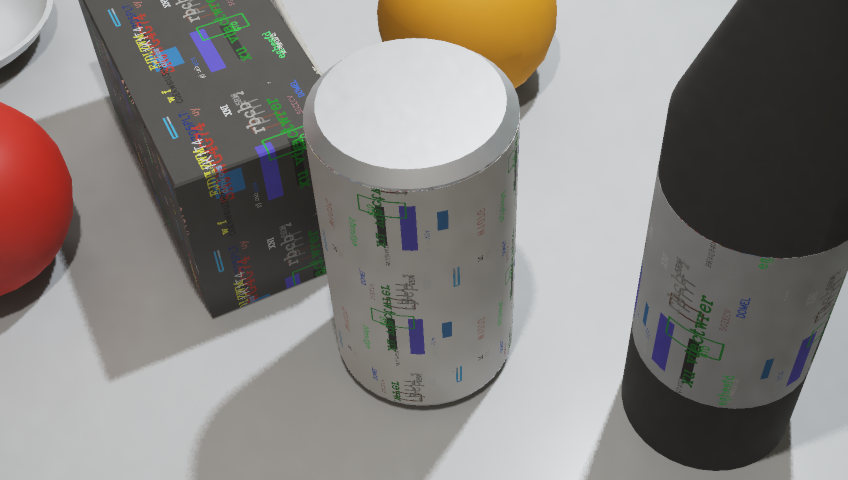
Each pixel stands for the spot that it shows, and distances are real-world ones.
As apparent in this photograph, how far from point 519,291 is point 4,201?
0.196m

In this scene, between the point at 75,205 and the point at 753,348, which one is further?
the point at 75,205

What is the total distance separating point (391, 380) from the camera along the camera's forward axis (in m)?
0.403

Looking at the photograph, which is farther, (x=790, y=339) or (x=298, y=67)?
(x=298, y=67)

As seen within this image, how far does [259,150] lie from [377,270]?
7.2 cm

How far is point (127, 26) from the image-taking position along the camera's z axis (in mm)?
446

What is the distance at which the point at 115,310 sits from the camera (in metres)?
0.450

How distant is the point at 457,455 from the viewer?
402 millimetres

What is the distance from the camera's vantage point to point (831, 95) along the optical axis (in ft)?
0.905

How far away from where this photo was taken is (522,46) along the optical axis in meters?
0.479

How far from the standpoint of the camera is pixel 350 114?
13.40 inches

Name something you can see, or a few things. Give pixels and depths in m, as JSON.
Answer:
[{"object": "can", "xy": [417, 214], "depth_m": 0.333}]

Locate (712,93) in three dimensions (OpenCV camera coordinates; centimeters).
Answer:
(7.4, -3.7, 29.2)

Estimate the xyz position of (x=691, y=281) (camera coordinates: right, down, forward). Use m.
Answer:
(0.077, 0.012, 0.329)

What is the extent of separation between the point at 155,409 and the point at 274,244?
7.5 centimetres

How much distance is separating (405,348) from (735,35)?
158 mm

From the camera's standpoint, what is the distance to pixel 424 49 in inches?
14.12

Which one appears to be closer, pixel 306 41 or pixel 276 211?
pixel 276 211
